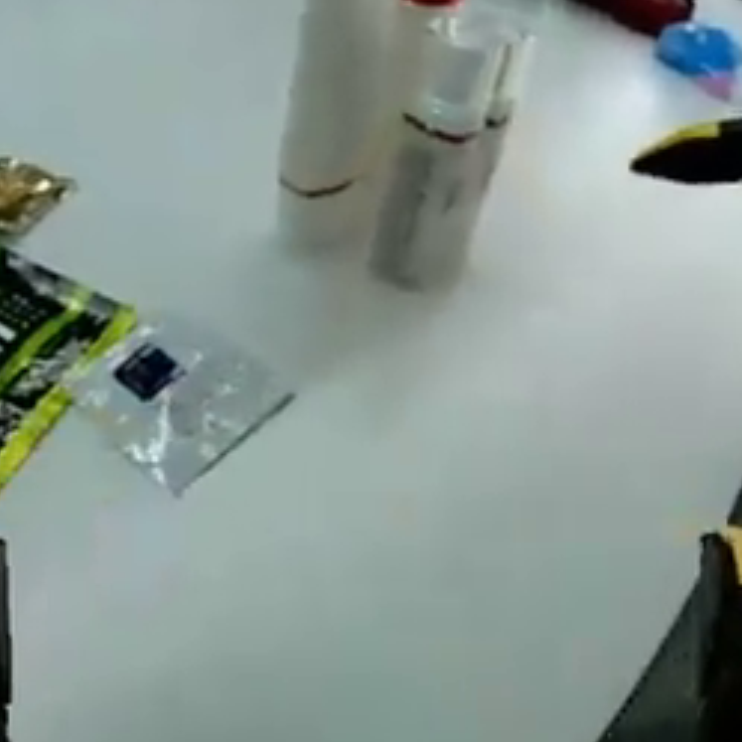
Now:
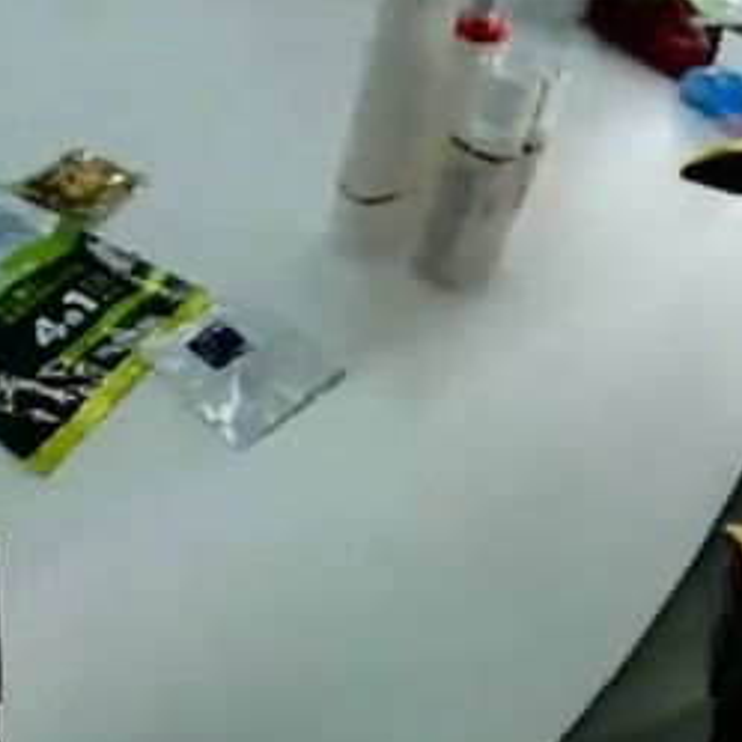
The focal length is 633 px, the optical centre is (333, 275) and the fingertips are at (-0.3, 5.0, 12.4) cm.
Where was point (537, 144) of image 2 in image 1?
[503, 117]
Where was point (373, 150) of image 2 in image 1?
[314, 136]
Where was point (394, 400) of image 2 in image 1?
[353, 419]
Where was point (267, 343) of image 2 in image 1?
[202, 365]
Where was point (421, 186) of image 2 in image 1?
[374, 173]
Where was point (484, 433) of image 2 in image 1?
[455, 454]
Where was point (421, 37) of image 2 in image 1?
[360, 4]
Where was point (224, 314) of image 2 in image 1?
[154, 335]
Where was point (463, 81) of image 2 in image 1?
[413, 53]
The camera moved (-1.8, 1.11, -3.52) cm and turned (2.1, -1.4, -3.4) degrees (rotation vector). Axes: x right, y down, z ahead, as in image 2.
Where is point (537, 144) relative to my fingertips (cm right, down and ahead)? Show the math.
Match in image 1: (503, 117)
Lens distortion: too large to triangulate
Depth ≈ 30.5 cm
Right of the camera ≈ 10.4 cm
Down from the camera ≈ -6.6 cm
Offset = (right, down, depth) - fingertips = (10.4, -6.6, 30.5) - (-0.3, 5.0, 12.4) = (10.7, -11.6, 18.1) cm
Is that point where the fingertips would close? no
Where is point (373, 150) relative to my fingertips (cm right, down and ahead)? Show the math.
Match in image 1: (314, 136)
Lens distortion: small
Without the rotation = (314, 136) rotated by (-2.1, 1.4, 3.4) degrees = (337, 160)
Disparity in x = 337 - 373 = -36 px
Pixels from centre = 337 - 333 = 4 px
Depth = (focal length · move right - pixels from centre · move ahead) / disparity = (633 · (-1.8) - 4 · (-3.52)) / (-36) = (-1139.4 - (-14.08)) / (-36) = -1125.32 / (-36) = 31.3 cm
Right of the camera = (x - centre x) · depth / focal length = (373 - 333) · 31.3 / 633 = 2.0 cm
Down from the camera = (y - centre y) · depth / focal length = (150 - 275) · 31.3 / 633 = -6.2 cm
Offset = (right, down, depth) - fingertips = (2.0, -6.2, 31.3) - (-0.3, 5.0, 12.4) = (2.3, -11.2, 18.9) cm
Is that point where the fingertips would close? no
